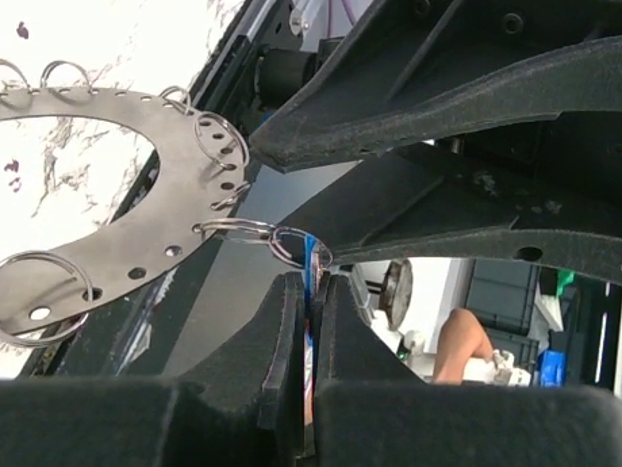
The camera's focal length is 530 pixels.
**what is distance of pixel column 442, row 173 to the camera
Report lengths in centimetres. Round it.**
18 cm

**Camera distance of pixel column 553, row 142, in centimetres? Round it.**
17 cm

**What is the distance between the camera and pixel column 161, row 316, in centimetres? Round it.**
49 cm

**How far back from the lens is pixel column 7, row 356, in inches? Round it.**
14 in

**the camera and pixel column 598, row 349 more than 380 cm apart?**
no

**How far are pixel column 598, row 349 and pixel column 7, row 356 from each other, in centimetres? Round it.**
297 cm

